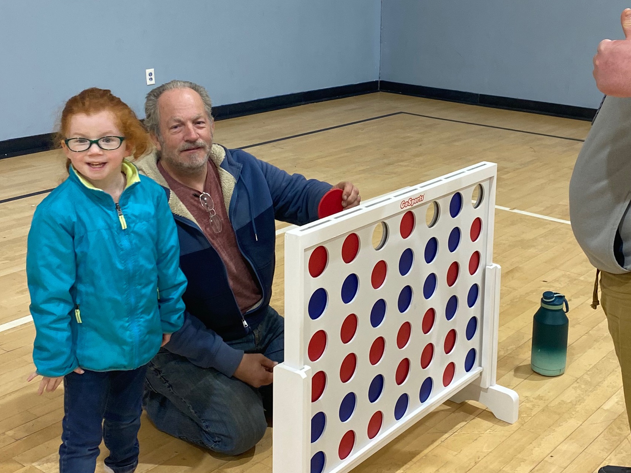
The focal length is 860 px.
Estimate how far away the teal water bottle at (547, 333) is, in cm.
270.1
